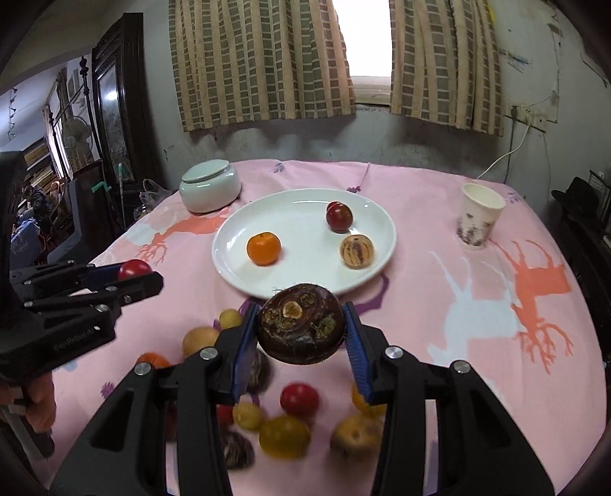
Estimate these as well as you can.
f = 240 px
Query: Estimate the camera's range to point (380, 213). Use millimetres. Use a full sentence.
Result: Measured from the camera, point (380, 213) is 338 millimetres away.
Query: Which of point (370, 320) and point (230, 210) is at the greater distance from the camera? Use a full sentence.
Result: Between point (370, 320) and point (230, 210), the more distant from the lens is point (230, 210).
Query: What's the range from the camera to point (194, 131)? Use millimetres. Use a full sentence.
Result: Point (194, 131) has a depth from the camera of 1155 millimetres.
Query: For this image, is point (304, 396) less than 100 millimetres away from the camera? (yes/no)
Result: no
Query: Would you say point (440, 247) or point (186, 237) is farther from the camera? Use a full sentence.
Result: Of point (440, 247) and point (186, 237), the camera is farther from point (186, 237).
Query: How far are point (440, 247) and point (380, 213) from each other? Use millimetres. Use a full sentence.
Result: As the crow flies, point (440, 247) to point (380, 213) is 106 millimetres.
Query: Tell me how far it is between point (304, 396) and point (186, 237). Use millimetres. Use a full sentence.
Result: The distance separating point (304, 396) and point (186, 237) is roughly 345 millimetres.
